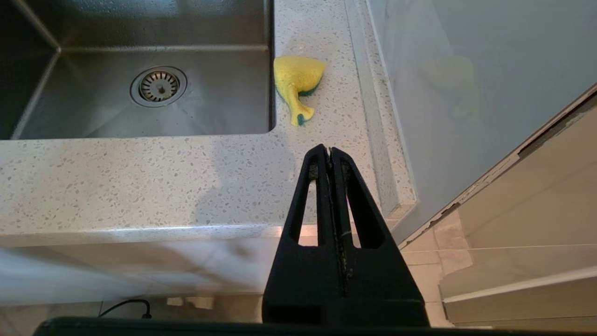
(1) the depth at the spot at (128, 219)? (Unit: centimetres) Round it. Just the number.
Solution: 29
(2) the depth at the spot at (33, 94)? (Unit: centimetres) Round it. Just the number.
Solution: 60
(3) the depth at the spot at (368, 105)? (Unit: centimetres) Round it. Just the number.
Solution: 32
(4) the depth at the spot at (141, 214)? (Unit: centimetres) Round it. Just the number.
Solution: 29
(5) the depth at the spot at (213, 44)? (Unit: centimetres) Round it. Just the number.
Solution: 67
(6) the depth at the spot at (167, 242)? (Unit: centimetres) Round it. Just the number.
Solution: 32
